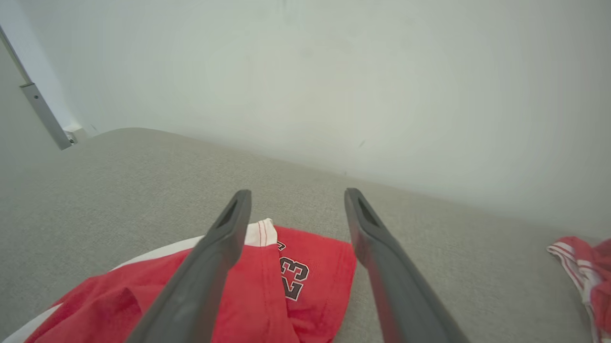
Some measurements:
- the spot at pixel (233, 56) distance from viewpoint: 497 millimetres
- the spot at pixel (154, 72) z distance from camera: 606 millimetres
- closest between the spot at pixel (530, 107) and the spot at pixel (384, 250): the spot at pixel (384, 250)
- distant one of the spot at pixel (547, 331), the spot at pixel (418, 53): the spot at pixel (418, 53)
